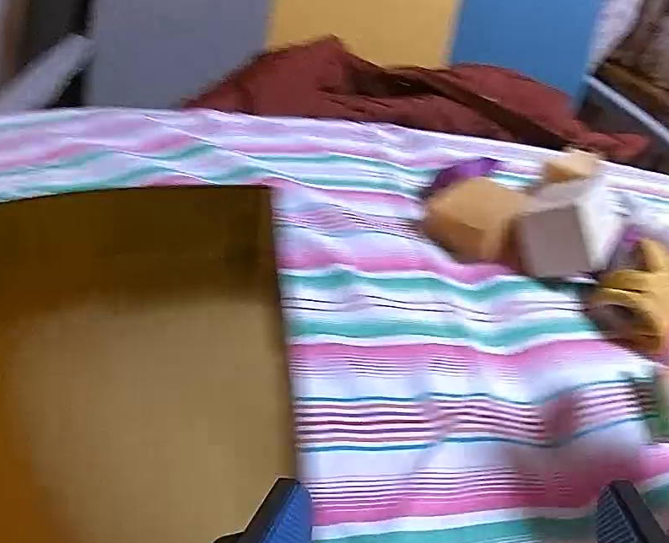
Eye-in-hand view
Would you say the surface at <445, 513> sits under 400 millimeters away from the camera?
Yes

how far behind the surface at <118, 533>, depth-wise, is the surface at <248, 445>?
Approximately 43 millimeters

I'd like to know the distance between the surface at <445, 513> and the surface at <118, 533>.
Approximately 144 millimeters

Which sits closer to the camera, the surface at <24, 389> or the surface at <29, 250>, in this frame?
The surface at <24, 389>

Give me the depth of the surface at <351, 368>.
Approximately 271 millimeters

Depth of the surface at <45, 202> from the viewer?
Approximately 302 millimeters

